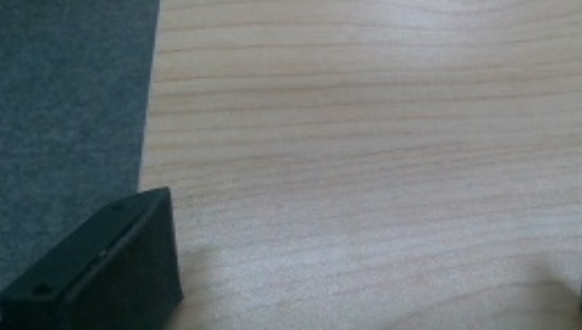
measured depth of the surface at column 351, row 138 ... 4.7 in
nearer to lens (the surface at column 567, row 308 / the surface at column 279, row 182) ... the surface at column 567, row 308
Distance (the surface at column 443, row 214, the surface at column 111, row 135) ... 36.0 in
